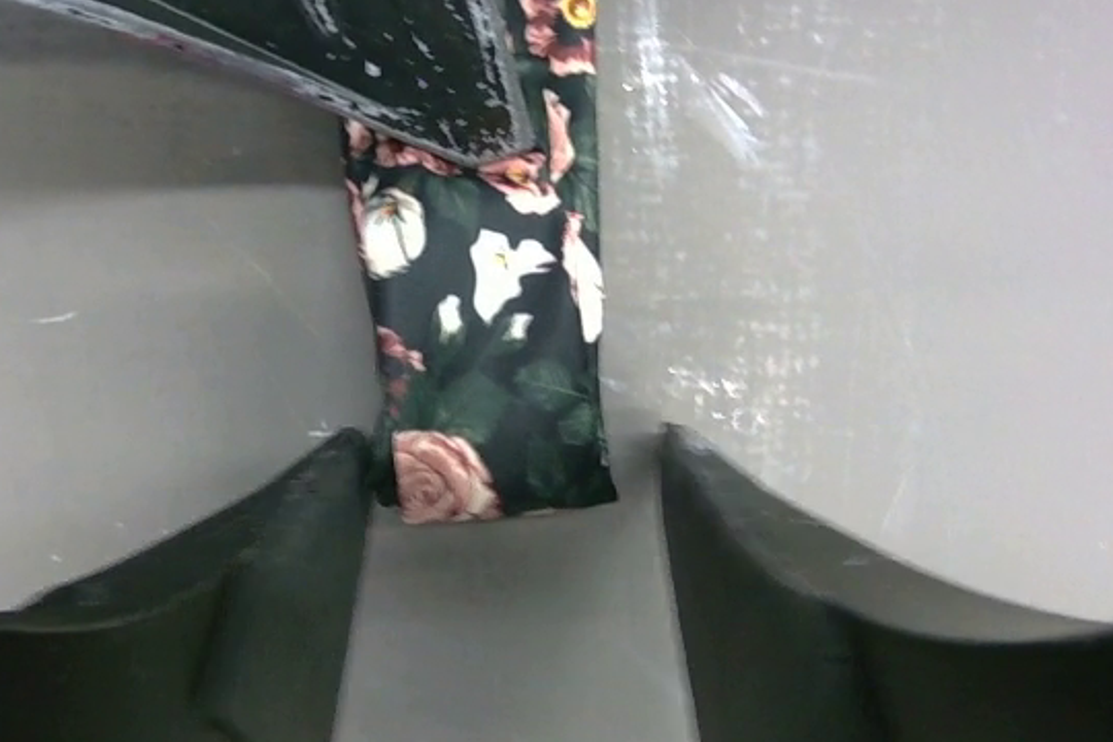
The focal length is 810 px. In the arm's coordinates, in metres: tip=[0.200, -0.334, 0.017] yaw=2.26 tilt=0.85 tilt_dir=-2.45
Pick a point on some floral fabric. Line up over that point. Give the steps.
Floral fabric: at (481, 258)
Spot straight below the gripper: (512, 447)
Gap right in the image ≈ -0.005 m
Gap up in the image ≈ 0.034 m
Image right, in the arm's axes = (cos(yaw), sin(yaw)) = (cos(2.26), sin(2.26)) = (-0.636, 0.772)
Image up, in the arm's axes = (-sin(yaw), cos(yaw)) = (-0.772, -0.636)
Move = gap right · image right + gap up · image up = -0.005 · (-0.636, 0.772) + 0.034 · (-0.772, -0.636) = (-0.023, -0.025) m
New position = tip + move = (0.200, -0.334) + (-0.023, -0.025) = (0.177, -0.359) m
Distance to move = √((-0.023)² + (-0.025)²) = 0.034 m
Lined up already (within 0.02 m)? 0.034 ≥ 0.02, so no
